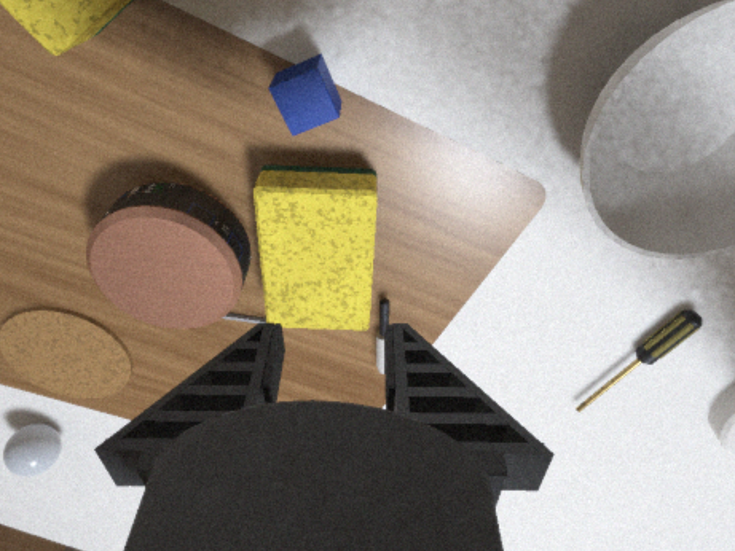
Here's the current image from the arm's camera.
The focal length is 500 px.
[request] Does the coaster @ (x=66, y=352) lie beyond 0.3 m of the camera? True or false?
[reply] true
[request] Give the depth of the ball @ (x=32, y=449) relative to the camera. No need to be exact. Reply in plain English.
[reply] Depth: 0.39 m.
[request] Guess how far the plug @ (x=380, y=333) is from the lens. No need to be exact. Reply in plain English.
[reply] Depth: 0.34 m.
